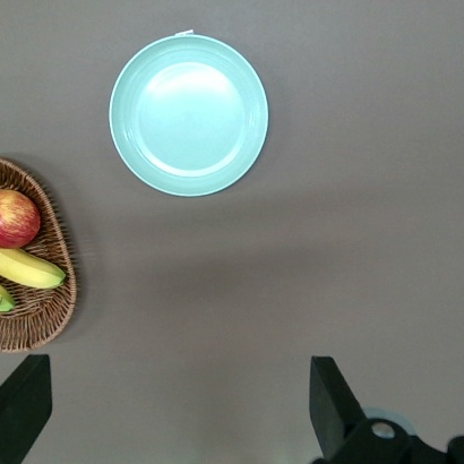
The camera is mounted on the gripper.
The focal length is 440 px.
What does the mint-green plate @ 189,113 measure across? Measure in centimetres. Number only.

20.1

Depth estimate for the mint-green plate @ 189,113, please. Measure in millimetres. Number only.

563

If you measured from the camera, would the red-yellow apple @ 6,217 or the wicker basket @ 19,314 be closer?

red-yellow apple

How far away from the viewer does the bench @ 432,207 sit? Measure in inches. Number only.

22.7

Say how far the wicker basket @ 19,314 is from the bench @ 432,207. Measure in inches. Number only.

23.2

